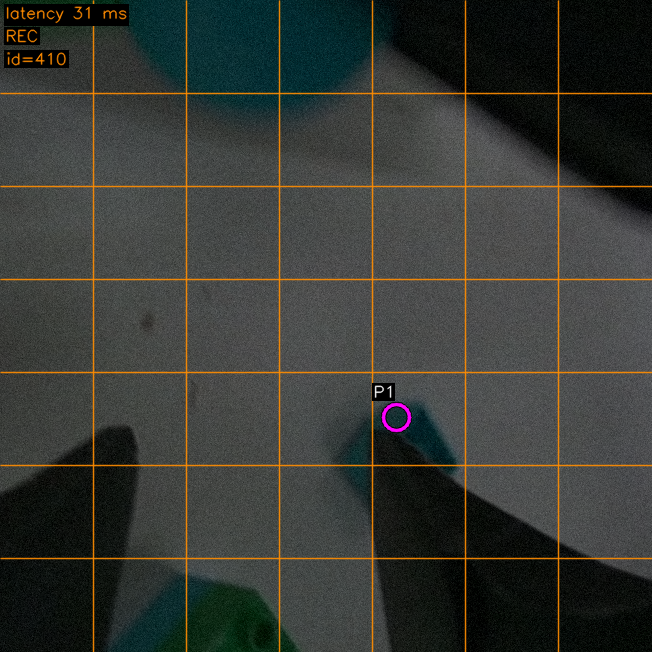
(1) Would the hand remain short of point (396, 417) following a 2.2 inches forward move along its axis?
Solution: Yes
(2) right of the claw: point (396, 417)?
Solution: Yes
